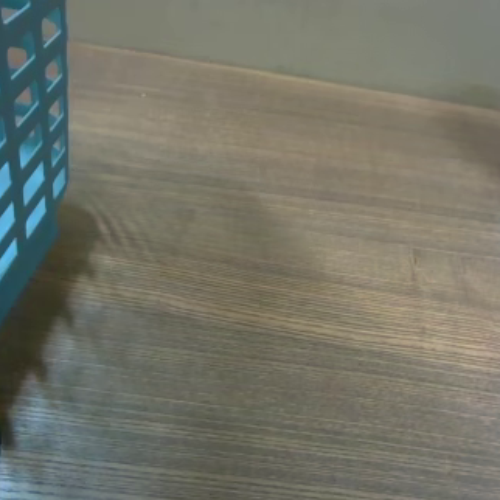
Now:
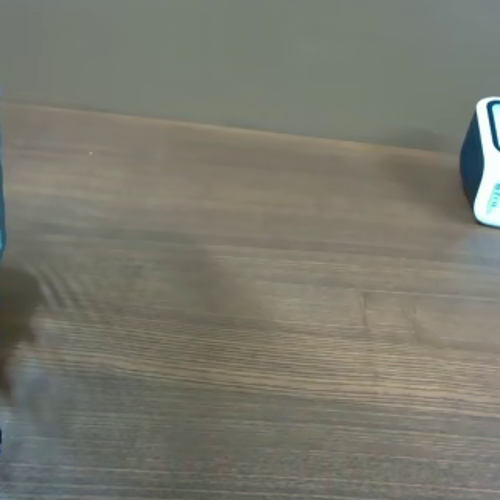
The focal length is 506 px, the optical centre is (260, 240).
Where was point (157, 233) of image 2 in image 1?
[210, 179]
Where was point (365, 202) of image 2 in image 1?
[419, 159]
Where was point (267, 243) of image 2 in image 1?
[319, 194]
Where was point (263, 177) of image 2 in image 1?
[315, 128]
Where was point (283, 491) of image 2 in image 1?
[328, 433]
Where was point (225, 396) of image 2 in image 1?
[275, 341]
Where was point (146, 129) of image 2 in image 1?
[199, 73]
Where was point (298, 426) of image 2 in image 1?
[345, 374]
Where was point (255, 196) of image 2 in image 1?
[307, 146]
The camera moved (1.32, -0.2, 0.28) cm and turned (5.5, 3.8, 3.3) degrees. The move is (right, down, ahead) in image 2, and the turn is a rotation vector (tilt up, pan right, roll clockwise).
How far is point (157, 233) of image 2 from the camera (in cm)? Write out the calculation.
In image 1: (210, 179)
Lens distortion: small
With the camera's turn undone = (210, 179) rotated by (-5.5, -3.8, -3.3) degrees = (174, 231)
Parallax in x = 174 - 157 = 17 px
Pixels from centre = 174 - 260 = -86 px
Depth = (focal length × move right - pixels from centre × move ahead) / parallax = (506 × 1.32 - (-86) × 0.28) / 17 = (667.92 - (-24.08)) / 17 = 692 / 17 = 40.7 cm
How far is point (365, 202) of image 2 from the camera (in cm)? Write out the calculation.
In image 1: (419, 159)
Lens distortion: small
With the camera's turn undone = (419, 159) rotated by (-5.5, -3.8, -3.3) degrees = (378, 201)
Parallax in x = 378 - 365 = 13 px
Pixels from centre = 378 - 260 = 118 px
Depth = (focal length × move right - pixels from centre × move ahead) / parallax = (506 × 1.32 - 118 × 0.28) / 13 = (667.92 - 33.04) / 13 = 634.88 / 13 = 48.8 cm
